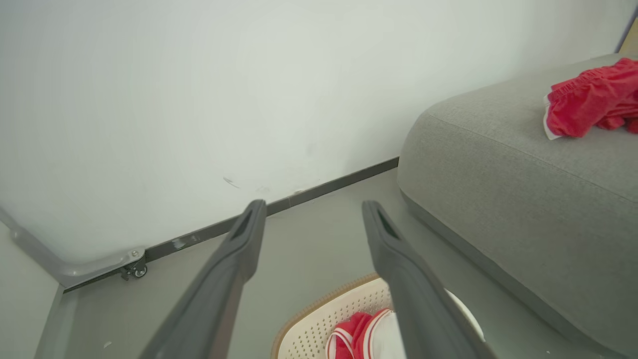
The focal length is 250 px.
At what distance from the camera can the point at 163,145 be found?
1.985 ft

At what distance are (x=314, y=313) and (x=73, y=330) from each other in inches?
25.69

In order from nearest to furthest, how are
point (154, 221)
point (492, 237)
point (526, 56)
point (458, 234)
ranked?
point (492, 237)
point (458, 234)
point (154, 221)
point (526, 56)

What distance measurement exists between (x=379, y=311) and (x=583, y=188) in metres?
0.38

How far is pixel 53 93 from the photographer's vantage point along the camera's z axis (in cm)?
46.7

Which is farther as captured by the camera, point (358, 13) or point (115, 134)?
point (358, 13)

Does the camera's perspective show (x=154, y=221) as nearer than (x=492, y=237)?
No

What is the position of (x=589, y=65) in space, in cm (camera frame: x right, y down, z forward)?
(80.5, -32.1, 67.6)

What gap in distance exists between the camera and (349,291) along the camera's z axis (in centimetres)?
44.3

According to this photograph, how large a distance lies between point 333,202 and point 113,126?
64.8 centimetres

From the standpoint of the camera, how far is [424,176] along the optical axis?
0.61m

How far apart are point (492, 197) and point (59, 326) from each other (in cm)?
104.0

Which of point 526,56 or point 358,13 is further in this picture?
point 526,56

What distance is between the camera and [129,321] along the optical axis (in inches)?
22.98

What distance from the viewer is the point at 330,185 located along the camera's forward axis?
0.91 metres

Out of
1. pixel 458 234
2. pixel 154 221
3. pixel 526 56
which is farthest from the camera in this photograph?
pixel 526 56

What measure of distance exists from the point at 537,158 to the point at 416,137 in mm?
256

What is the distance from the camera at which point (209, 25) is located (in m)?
0.53

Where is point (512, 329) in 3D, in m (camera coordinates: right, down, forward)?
(0.403, 0.327, 0.489)

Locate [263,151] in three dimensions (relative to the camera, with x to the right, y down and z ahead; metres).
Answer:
(-0.164, -0.065, 0.733)

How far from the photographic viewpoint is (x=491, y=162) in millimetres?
450

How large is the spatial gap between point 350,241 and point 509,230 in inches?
15.50

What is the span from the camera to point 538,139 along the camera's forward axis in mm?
408
